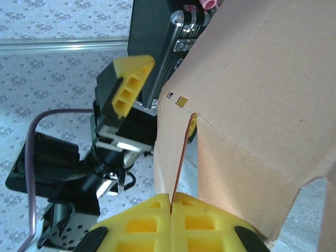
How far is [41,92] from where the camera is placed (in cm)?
74.7

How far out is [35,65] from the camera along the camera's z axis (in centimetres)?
75.5

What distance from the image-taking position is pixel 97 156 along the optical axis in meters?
0.247

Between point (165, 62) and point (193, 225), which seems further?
point (165, 62)

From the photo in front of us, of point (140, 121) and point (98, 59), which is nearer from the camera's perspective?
point (140, 121)

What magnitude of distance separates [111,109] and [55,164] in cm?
10.5

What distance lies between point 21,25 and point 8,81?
0.197 metres

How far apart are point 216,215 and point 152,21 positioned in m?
0.381

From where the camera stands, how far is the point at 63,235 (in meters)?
0.262

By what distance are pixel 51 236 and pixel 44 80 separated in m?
0.664

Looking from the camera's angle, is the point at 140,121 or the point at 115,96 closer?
the point at 115,96

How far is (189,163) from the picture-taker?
0.495 m

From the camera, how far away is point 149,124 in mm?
263

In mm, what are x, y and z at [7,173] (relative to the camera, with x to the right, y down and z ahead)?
(-511, 152, 643)

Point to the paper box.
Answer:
[252, 100]

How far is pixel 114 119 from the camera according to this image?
197mm

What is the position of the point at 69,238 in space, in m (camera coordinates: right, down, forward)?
(-0.132, 0.149, 0.270)

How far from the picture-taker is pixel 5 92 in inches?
27.95
